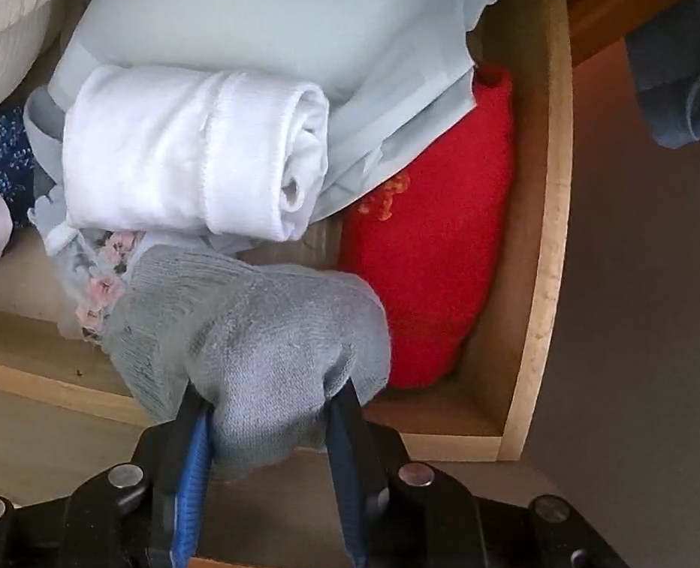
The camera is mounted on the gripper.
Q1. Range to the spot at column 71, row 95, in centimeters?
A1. Its depth is about 14.6cm.

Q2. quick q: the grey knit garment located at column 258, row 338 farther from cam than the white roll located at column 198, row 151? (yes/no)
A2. no

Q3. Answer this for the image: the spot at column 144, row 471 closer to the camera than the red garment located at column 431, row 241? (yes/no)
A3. yes

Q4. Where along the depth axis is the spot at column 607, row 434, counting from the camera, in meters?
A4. Around 0.257m.

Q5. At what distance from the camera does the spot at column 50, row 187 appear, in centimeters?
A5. About 16.7cm from the camera.

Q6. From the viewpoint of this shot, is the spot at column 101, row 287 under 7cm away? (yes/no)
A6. no

